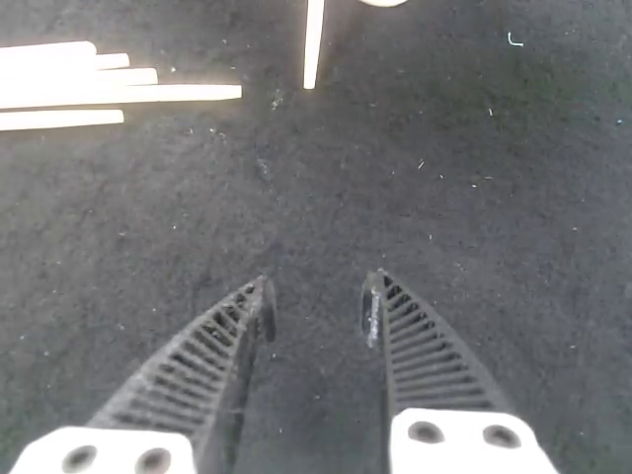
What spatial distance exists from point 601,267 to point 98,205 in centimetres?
11.3

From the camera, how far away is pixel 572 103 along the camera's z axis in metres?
0.115

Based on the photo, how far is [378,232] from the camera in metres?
0.098

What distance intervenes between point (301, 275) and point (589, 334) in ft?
0.215

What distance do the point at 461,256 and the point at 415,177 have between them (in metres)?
0.021

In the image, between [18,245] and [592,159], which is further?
[592,159]

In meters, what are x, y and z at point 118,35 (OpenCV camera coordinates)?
(-0.044, -0.044, 0.102)

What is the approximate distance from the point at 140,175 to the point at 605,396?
11.0 centimetres

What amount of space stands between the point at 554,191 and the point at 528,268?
2.1 cm

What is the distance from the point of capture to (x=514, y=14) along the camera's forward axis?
0.393ft

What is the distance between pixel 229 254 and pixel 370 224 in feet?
0.103

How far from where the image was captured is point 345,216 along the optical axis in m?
0.098

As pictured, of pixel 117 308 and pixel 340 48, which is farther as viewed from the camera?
pixel 340 48

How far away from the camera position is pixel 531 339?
9.8 centimetres

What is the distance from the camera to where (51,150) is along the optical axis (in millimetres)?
93

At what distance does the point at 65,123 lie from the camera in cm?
9.4

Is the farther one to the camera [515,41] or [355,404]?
[515,41]

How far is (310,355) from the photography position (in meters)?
0.090

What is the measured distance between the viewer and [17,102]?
0.306 feet

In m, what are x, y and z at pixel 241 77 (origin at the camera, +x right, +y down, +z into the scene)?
(-0.016, -0.035, 0.103)

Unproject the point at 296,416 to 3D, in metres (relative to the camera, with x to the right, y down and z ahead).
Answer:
(-0.003, 0.036, 0.087)
